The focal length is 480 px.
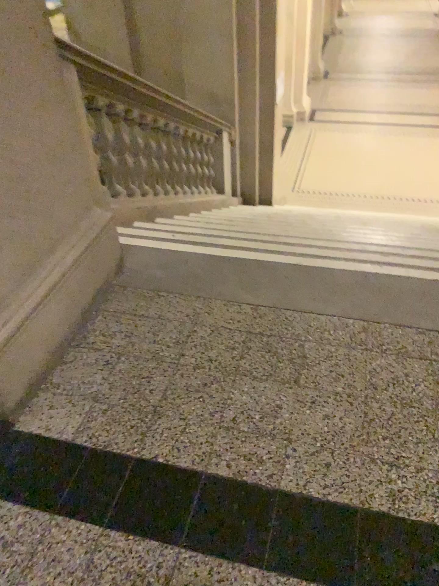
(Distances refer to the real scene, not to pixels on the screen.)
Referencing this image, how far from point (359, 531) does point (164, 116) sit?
315 cm

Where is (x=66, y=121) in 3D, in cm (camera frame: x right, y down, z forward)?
(-49, -53, 157)

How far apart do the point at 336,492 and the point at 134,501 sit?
0.52m

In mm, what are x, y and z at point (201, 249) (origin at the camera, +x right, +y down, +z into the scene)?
(-78, -168, 2197)

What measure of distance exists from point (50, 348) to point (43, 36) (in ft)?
3.14

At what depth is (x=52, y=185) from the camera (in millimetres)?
1562

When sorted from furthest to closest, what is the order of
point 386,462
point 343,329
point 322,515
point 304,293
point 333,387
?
point 304,293, point 343,329, point 333,387, point 386,462, point 322,515

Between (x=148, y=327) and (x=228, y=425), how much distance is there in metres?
0.52

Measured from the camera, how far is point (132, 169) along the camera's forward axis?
3.23 metres

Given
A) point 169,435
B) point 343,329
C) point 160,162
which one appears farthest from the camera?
point 160,162

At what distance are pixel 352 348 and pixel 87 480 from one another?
3.06 ft

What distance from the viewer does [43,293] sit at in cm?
155

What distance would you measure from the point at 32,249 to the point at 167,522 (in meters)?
0.87

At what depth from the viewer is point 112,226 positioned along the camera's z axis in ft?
6.59

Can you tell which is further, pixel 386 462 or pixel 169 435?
pixel 169 435

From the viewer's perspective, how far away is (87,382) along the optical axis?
1.58 metres

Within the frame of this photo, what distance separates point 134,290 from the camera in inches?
76.8

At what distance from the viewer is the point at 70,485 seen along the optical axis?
130cm

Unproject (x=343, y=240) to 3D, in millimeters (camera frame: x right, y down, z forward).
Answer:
(711, -265, 2771)

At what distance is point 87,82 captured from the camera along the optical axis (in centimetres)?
244

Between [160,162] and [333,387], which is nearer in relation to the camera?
[333,387]

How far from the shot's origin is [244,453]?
135 cm

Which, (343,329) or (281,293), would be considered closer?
(343,329)
